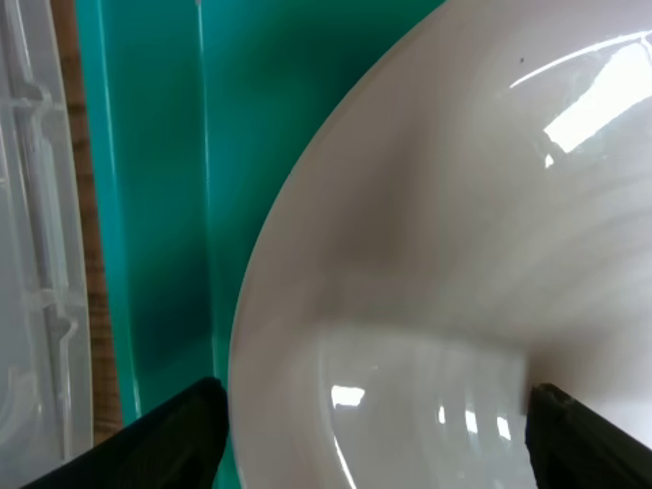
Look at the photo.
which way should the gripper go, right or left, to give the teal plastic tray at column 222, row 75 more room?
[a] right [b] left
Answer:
[a] right
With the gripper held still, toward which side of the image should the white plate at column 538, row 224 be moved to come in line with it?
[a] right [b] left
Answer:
[b] left
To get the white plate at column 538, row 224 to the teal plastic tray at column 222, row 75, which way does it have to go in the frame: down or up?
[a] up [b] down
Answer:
[a] up
